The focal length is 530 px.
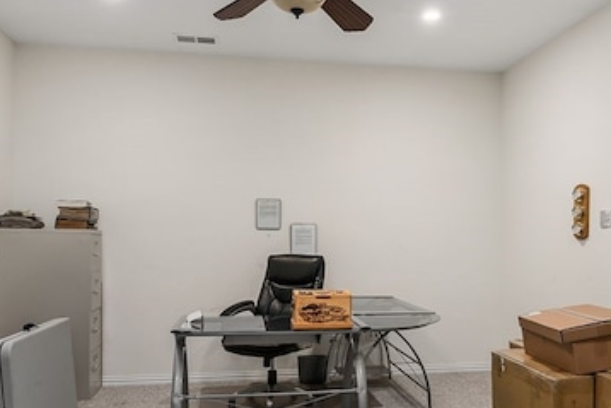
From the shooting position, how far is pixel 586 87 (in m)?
3.79

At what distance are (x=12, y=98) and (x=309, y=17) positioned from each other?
8.49 ft

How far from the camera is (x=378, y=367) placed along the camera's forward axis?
4.71 metres

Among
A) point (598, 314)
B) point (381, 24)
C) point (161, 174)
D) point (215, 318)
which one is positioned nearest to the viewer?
point (598, 314)

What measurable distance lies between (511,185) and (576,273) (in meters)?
1.28

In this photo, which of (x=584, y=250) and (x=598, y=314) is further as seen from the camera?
(x=584, y=250)

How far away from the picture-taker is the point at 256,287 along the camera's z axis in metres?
4.78

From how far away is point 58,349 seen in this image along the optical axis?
334 centimetres

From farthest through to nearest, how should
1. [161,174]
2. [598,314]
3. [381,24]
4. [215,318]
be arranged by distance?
1. [161,174]
2. [381,24]
3. [215,318]
4. [598,314]

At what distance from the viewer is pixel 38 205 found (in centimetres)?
464

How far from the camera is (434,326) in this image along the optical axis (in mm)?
4905

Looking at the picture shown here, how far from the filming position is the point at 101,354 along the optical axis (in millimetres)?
4617

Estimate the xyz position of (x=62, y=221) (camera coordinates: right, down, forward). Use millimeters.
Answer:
(-1917, 144, 4392)

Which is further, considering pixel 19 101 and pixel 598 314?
pixel 19 101

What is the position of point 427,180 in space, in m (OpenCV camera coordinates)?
(1.18, -0.23, 5.01)

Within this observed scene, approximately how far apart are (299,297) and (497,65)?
3.17 m

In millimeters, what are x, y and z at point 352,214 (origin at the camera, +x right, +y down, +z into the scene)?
(451, 100, 4910)

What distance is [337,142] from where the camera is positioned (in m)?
4.94

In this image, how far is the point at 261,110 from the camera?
4901mm

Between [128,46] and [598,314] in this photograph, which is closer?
[598,314]

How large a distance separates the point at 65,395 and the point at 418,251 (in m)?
3.11

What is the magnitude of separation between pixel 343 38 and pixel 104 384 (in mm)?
3526

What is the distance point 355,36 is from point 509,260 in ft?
8.17
